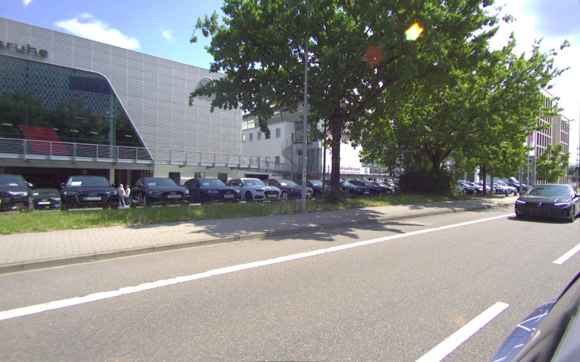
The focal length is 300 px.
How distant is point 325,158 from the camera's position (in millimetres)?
17357

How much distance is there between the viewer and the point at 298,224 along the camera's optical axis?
9.03m

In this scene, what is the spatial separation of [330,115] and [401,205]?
5.72 metres

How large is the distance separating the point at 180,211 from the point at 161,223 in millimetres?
1227

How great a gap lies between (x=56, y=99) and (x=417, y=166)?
282 feet

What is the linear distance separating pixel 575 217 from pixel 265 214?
11895 millimetres

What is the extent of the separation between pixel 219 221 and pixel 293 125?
3510cm

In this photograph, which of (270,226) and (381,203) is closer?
(270,226)

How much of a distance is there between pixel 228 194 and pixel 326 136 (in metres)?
5.45

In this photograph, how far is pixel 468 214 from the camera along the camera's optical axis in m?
13.3

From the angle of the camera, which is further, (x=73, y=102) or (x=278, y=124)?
(x=73, y=102)

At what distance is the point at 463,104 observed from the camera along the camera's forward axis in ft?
58.0

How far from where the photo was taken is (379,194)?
18646mm

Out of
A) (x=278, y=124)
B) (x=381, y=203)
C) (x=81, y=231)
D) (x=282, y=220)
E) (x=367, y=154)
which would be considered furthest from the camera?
(x=278, y=124)

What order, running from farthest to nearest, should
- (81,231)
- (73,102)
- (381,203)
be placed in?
(73,102) → (381,203) → (81,231)

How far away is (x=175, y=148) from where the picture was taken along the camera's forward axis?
28.0 metres

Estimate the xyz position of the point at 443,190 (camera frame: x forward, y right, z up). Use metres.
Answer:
(22.38, 11.73, -0.92)

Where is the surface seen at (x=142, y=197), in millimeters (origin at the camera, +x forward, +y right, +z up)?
(12578, -6030, -788)

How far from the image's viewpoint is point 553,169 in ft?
140

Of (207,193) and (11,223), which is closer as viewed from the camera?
(11,223)

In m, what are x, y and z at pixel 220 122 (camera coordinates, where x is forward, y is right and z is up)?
(30.77, -6.75, 5.50)

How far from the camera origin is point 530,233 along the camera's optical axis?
864 cm

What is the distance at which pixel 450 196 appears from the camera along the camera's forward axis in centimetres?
2143
